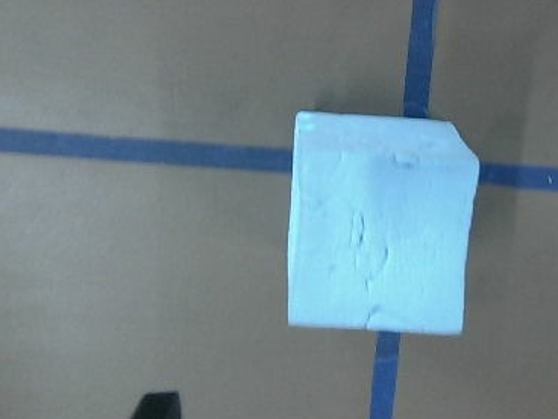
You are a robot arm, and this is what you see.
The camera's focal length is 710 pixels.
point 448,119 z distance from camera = 26.9 cm.
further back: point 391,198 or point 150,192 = Point 150,192.
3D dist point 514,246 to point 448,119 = 6.1 cm.
